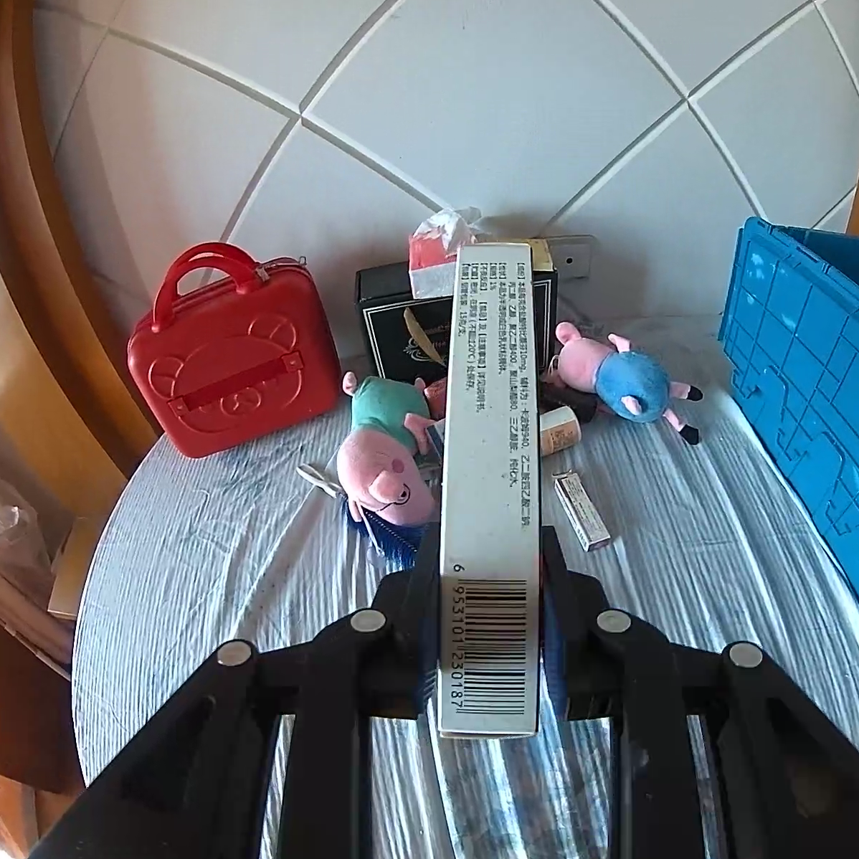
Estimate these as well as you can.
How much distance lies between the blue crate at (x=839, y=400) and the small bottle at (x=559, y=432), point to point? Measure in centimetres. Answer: 34.6 centimetres
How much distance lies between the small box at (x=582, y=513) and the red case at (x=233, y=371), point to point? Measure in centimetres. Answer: 49.0 centimetres
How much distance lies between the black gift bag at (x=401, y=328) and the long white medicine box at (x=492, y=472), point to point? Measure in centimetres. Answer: 52.0 centimetres
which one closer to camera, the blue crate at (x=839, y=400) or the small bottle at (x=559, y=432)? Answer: the blue crate
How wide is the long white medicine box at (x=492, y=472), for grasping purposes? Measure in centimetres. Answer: 2.2 centimetres
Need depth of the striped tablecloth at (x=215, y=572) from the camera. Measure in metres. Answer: 0.473 metres
